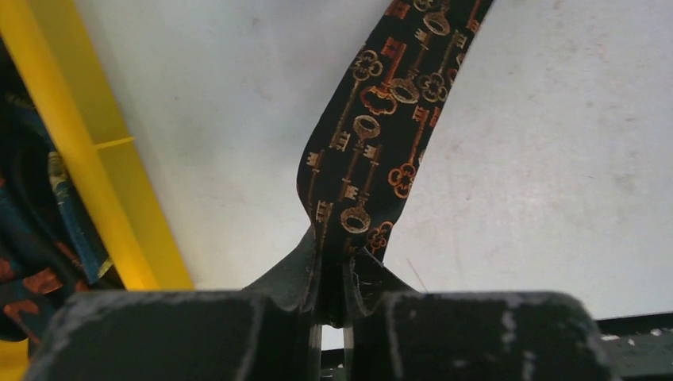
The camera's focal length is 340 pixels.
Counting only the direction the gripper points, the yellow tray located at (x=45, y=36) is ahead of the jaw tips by 97 millimetres.
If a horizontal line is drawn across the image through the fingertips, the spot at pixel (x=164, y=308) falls below it.
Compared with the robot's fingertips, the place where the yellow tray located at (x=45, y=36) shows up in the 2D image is higher.
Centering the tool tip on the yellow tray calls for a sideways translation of 153 millimetres left.
